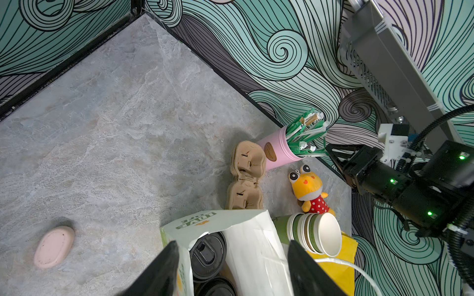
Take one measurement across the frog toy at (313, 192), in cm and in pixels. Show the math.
Actual size: about 8.9 cm
Edge pixels: (298, 199), (322, 189)
Size in the image = sqrt((322 - 298)^2 + (199 - 189)^2) = 26 px
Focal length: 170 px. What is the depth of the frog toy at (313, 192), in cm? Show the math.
Distance = focal length * actual size / size in the image = 170 * 8.9 / 26 = 58.2 cm
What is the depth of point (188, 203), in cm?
42.7
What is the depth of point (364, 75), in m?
0.348
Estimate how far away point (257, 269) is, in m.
0.269
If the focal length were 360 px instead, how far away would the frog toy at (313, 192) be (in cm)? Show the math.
Distance = focal length * actual size / size in the image = 360 * 8.9 / 26 = 123.2 cm
